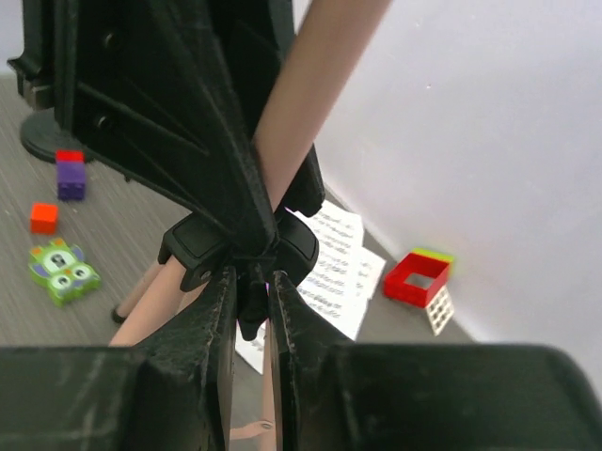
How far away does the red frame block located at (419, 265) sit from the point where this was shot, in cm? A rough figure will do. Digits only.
64
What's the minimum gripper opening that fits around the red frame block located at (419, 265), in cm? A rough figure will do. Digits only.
7
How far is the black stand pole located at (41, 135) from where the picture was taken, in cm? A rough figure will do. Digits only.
55
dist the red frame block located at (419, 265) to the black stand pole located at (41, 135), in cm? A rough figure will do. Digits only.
58
